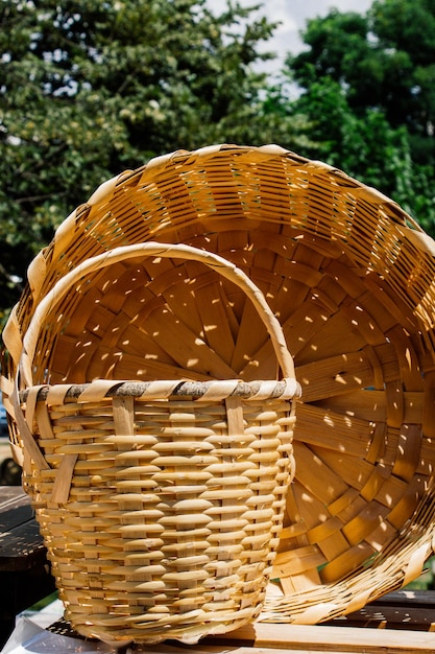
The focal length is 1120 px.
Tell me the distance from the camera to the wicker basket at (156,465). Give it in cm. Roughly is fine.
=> Approx. 93 centimeters.
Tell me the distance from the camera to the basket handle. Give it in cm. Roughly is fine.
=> Approx. 105 centimeters.
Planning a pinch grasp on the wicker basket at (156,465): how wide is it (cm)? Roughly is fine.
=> Approx. 22 centimeters.
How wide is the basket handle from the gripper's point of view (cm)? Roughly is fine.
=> Approx. 21 centimeters.
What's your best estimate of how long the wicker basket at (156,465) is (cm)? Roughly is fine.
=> Approx. 33 centimeters.
